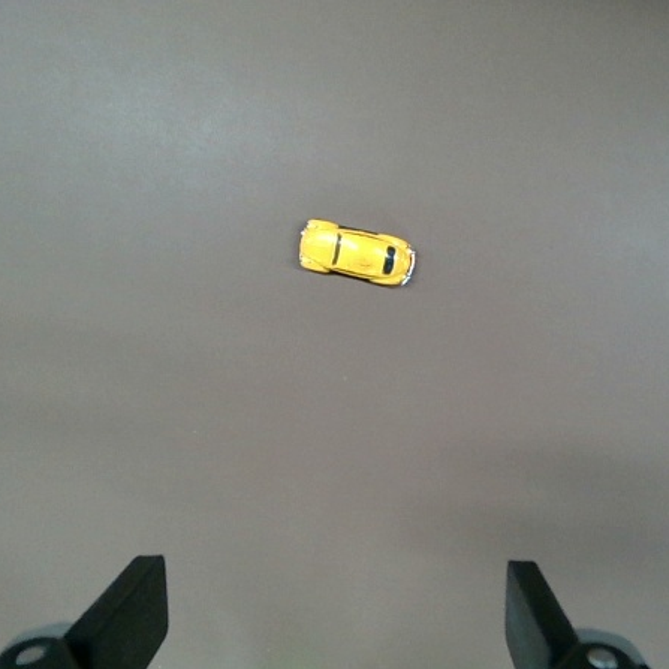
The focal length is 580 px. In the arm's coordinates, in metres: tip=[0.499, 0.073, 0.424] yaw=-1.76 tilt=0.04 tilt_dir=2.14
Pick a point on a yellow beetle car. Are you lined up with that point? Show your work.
Yellow beetle car: pixel (331, 247)
Going straight down, the gripper lands at: (377, 358)
Offset right in the image ≈ -0.040 m
Offset up in the image ≈ 0.109 m
Image right, in the arm's axes = (cos(yaw), sin(yaw)) = (cos(-1.76), sin(-1.76)) = (-0.188, -0.982)
Image up, in the arm's axes = (-sin(yaw), cos(yaw)) = (0.982, -0.188)
Move = offset right × image right + offset up × image up = -0.040 × (-0.188, -0.982) + 0.109 × (0.982, -0.188) = (0.115, 0.019) m
Target = tip + move = (0.499, 0.073) + (0.115, 0.019) = (0.614, 0.092) m
Distance to move = √(0.115² + 0.019²) = 0.117 m
Lined up (within 0.02 m)? 0.117 ≥ 0.02, so no
